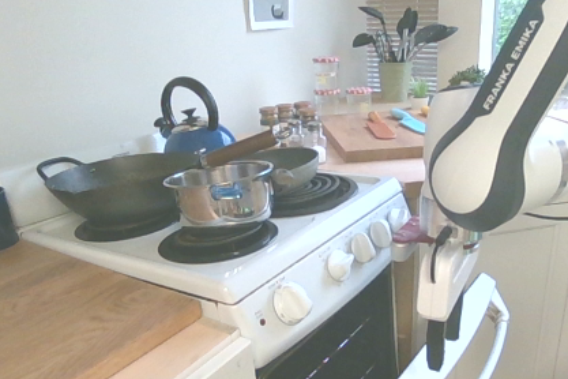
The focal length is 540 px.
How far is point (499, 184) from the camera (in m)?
0.481
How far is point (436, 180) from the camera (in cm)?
51.9
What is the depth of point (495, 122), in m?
0.475
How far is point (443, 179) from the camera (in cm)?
51.0
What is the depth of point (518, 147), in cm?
46.9
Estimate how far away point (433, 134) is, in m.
0.615
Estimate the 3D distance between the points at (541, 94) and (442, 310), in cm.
26.2
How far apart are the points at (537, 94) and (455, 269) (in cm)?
25.6
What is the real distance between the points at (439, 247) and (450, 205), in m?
0.102
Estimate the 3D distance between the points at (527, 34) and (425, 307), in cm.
30.5
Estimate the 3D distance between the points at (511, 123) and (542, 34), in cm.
7.4
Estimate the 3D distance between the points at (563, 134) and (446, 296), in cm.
21.1
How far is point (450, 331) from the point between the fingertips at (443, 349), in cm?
4.1
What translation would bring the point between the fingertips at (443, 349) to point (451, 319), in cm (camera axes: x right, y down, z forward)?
1.7, -3.7, 2.6
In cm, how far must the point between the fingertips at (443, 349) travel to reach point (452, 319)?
4.8
